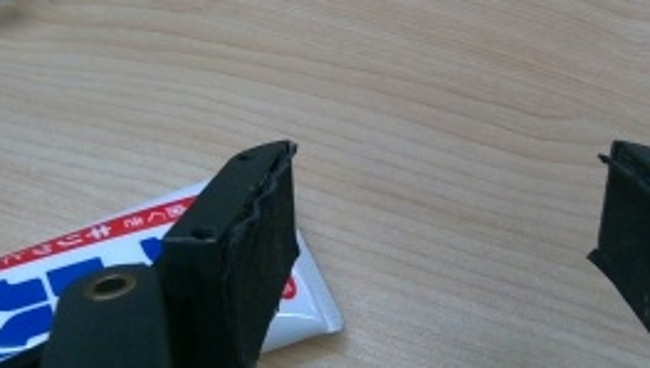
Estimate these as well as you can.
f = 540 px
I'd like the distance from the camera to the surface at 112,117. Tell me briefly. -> Its depth is about 8.0 inches.
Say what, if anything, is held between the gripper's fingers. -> Nothing is held between the gripper's fingers.
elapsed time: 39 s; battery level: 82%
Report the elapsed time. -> 39 s
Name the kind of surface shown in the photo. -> A light wood-grain tabletop
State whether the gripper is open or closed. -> The gripper is open.
